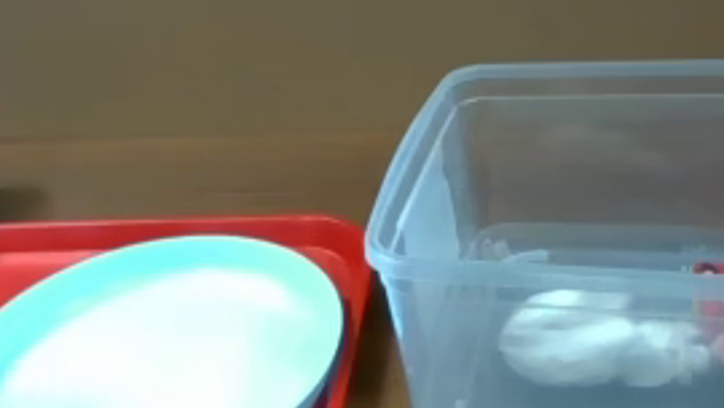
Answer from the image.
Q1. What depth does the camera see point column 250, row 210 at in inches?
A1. About 22 in from the camera.

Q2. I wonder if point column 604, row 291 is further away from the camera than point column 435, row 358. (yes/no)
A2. No.

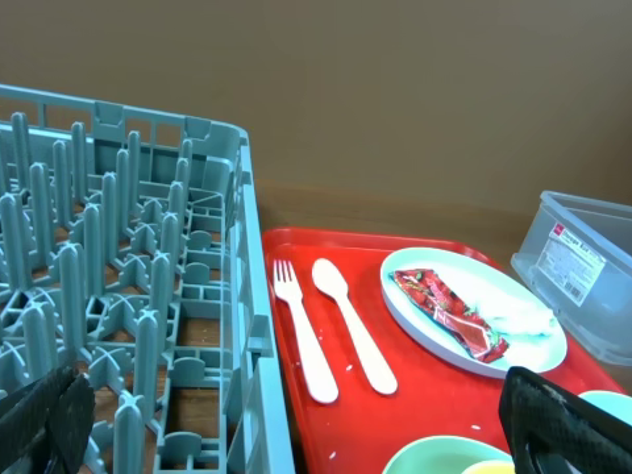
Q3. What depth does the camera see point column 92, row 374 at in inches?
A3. About 10 in from the camera.

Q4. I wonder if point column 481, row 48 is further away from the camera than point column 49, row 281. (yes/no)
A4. Yes.

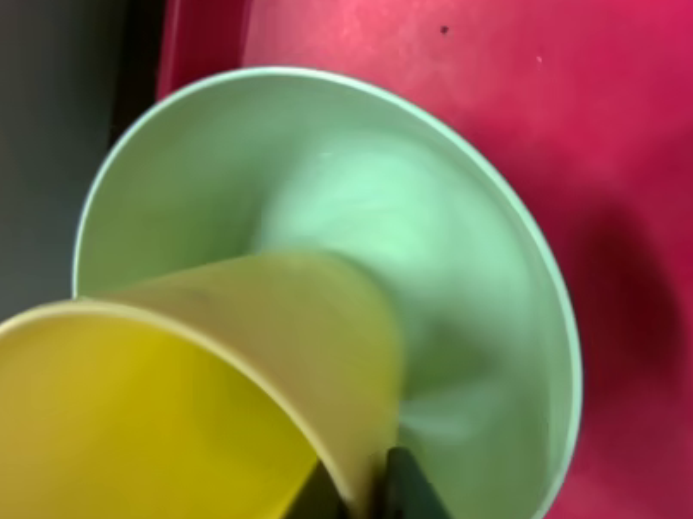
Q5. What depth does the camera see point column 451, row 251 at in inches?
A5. About 5 in from the camera.

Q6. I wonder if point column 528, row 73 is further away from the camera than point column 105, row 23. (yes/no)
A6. No.

